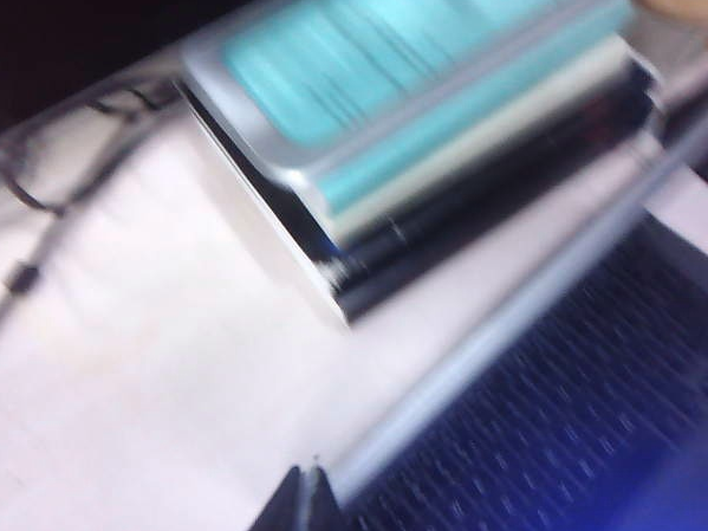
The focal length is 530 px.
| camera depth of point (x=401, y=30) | 0.35 m |
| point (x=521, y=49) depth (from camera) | 0.34 m |
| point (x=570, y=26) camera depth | 0.35 m |
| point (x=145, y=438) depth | 0.34 m |
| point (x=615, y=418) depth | 0.32 m |
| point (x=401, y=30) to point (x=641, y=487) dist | 0.31 m |
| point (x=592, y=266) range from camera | 0.36 m |
